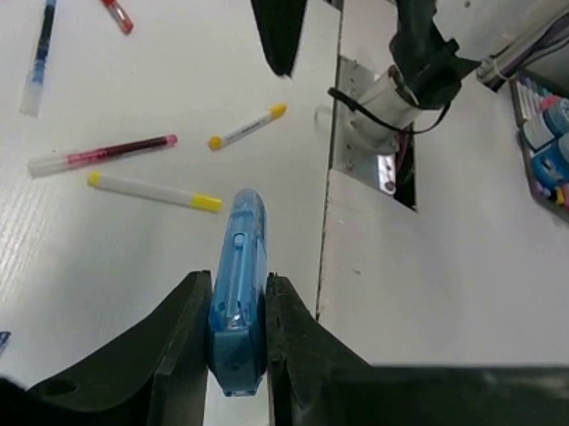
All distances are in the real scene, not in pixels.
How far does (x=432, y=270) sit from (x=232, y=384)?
0.591m

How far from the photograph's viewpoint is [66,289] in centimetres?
40.4

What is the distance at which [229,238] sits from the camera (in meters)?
0.162

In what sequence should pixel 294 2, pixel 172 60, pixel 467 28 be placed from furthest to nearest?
pixel 172 60 → pixel 467 28 → pixel 294 2

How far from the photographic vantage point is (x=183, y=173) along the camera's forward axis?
1.691ft

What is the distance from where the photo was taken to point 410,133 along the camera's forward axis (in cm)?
75.0

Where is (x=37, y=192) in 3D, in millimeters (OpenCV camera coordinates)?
(-198, -17, 428)

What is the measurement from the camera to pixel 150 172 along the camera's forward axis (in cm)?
49.5

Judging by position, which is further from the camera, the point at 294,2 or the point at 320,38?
the point at 320,38

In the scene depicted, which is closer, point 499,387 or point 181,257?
point 499,387

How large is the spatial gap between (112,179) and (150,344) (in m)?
0.393

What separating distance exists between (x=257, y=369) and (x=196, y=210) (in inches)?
16.84

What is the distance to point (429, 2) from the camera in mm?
199

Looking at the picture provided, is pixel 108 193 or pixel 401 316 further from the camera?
pixel 401 316

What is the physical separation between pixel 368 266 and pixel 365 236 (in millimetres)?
36

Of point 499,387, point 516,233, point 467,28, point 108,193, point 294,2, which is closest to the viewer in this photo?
point 499,387

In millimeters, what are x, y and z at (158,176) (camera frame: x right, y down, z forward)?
(-116, -33, 499)

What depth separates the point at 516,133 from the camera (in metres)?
0.921

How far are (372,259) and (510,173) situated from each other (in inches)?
14.55

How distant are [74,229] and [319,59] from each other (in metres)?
0.422

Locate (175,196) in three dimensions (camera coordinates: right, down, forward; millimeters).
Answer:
(-100, -15, 495)

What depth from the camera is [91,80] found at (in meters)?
0.509

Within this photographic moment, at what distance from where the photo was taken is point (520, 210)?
0.808 m
